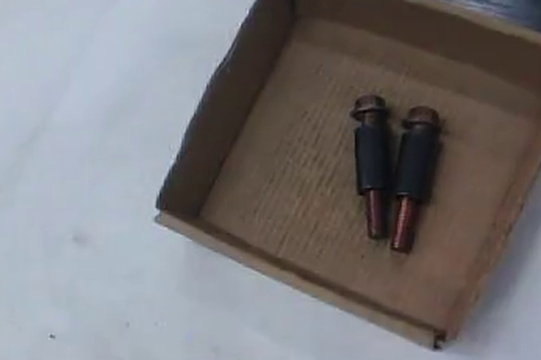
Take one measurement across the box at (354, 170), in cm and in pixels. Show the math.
True size ≈ 15.3 cm
Opposite edges: (300, 290), (432, 0)
Size in pixels = √((432 - 300)² + (290 - 0)²) = 319 px
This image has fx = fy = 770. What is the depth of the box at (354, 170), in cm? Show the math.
Distance = focal length × true size / size in pixels = 770 × 15.3 / 319 = 36.9 cm
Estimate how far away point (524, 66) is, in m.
0.376
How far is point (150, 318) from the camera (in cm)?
40.7
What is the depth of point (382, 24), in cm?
40.1
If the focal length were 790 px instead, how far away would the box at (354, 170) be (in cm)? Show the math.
Distance = focal length × true size / size in pixels = 790 × 15.3 / 319 = 37.9 cm
